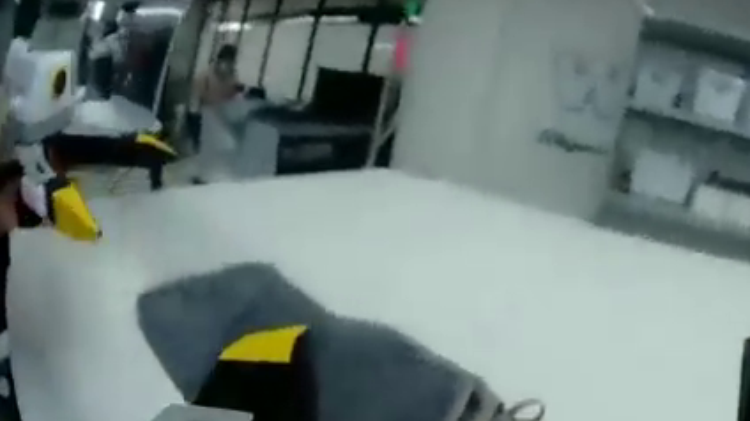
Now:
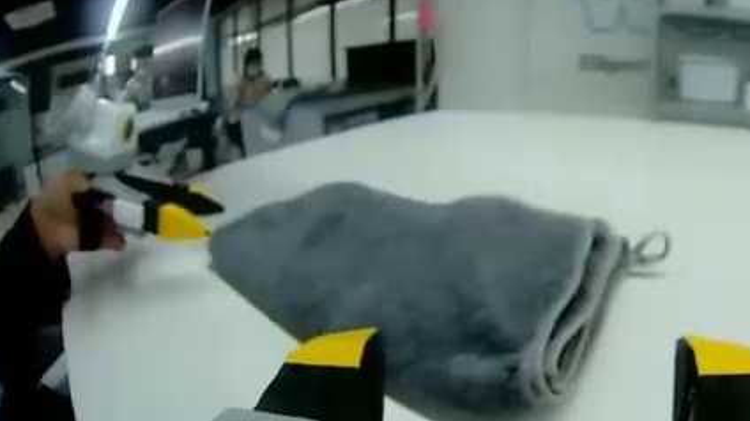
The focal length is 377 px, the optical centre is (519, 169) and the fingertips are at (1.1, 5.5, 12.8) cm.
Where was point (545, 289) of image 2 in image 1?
out of view
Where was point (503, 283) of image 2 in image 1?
out of view
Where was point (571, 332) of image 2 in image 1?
out of view
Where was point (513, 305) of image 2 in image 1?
out of view
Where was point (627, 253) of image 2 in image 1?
[500, 414]
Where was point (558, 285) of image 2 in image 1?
out of view
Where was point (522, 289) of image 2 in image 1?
out of view
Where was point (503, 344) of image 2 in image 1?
out of view
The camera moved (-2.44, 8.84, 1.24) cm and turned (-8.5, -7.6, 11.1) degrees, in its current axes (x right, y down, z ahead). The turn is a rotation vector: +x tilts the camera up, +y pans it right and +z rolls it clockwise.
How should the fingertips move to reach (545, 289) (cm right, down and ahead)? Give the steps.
In image 1: out of view, so can't triangulate
Depth by eye ≈ 21.2 cm
Right of the camera ≈ 1.5 cm
Down from the camera ≈ 7.0 cm
From the fingertips = (right, down, depth) - fingertips = (1.5, 7.0, 21.2) - (1.1, 5.5, 12.8) = (0.4, 1.5, 8.4) cm
Would the fingertips close on that exact spot? no
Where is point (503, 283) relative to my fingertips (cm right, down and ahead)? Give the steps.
In image 1: out of view, so can't triangulate
Depth by eye ≈ 21.7 cm
Right of the camera ≈ -1.0 cm
Down from the camera ≈ 6.8 cm
From the fingertips = (right, down, depth) - fingertips = (-1.0, 6.8, 21.7) - (1.1, 5.5, 12.8) = (-2.1, 1.3, 8.9) cm
Would the fingertips close on that exact spot? no
